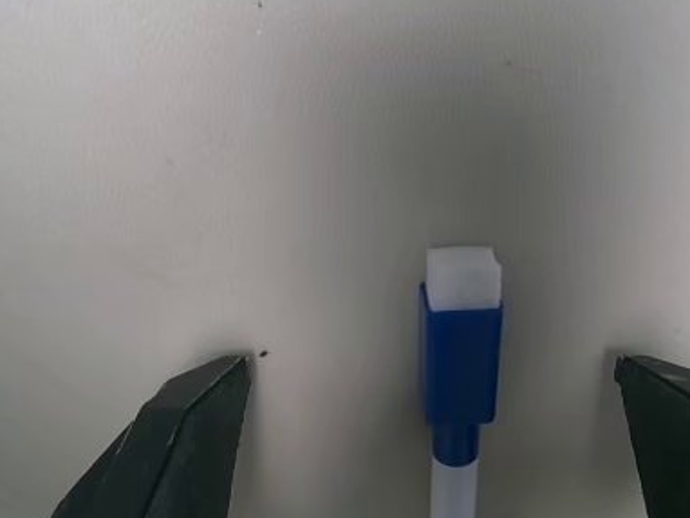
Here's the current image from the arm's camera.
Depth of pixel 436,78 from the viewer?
11.0 cm or so.

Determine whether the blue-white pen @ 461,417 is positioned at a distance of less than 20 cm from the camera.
Yes

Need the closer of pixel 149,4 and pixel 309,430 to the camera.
Pixel 149,4, I think.

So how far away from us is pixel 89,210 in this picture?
Maybe 11.7 cm.

